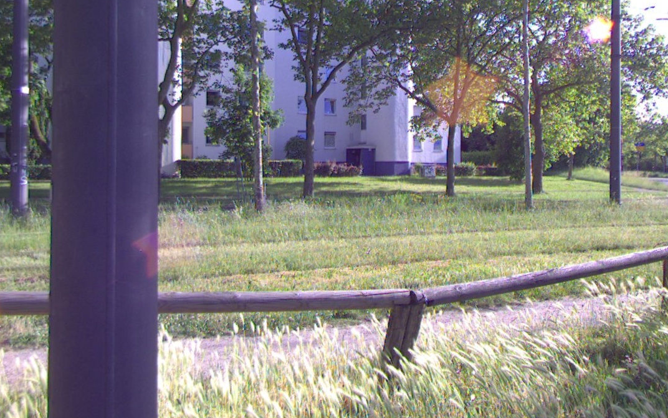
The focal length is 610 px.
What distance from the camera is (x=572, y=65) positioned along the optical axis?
98.5 feet

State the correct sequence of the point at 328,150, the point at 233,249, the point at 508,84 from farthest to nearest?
1. the point at 328,150
2. the point at 508,84
3. the point at 233,249

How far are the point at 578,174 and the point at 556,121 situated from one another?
16028mm

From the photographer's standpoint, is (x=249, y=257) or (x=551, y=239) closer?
(x=249, y=257)

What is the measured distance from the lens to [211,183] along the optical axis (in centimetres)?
3152

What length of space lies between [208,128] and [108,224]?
90.9 feet

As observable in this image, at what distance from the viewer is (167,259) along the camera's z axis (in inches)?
314

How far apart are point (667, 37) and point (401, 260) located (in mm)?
29175

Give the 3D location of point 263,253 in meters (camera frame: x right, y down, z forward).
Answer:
(-0.99, 0.60, 8.82)

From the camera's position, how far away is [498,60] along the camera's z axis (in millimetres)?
32396

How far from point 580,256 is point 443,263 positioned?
221 centimetres

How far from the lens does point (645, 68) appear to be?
106ft

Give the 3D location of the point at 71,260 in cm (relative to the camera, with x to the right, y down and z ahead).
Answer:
(-321, 59, 766)

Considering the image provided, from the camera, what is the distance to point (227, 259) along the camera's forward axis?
8312 millimetres

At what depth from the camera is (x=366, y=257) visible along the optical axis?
881 cm

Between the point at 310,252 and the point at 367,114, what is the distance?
44707 millimetres

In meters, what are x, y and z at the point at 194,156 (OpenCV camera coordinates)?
(-9.27, -3.39, 40.86)

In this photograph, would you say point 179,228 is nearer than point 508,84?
Yes

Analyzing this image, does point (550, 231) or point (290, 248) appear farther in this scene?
point (550, 231)

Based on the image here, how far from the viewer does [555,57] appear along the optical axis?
108ft

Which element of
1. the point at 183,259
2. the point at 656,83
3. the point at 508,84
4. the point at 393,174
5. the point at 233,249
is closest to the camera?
the point at 183,259

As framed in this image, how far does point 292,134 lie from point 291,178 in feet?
41.7

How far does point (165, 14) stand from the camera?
25070 millimetres
